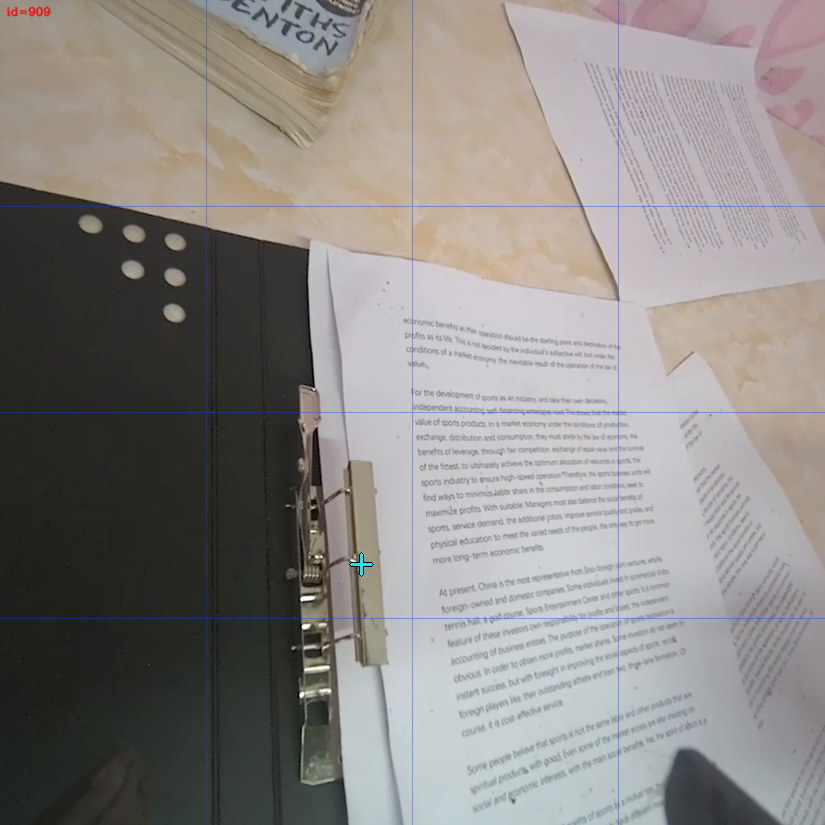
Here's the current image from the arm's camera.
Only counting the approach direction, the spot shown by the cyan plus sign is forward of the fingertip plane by 10 cm.
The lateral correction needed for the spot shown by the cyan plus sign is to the left.
